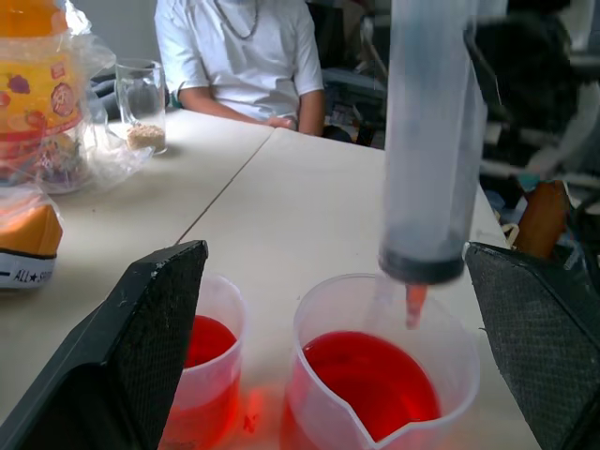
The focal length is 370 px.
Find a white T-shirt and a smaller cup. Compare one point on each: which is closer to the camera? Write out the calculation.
White T-shirt: pixel (259, 75), depth ≈ 93.4 cm
Smaller cup: pixel (141, 77), depth ≈ 49.6 cm
Depths: 49.6 < 93.4
Closer to the camera: smaller cup
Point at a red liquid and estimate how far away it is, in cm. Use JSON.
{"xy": [400, 394], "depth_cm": 22.6}
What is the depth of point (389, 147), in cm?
15.1
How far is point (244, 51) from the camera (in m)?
0.909
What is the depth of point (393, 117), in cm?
14.3
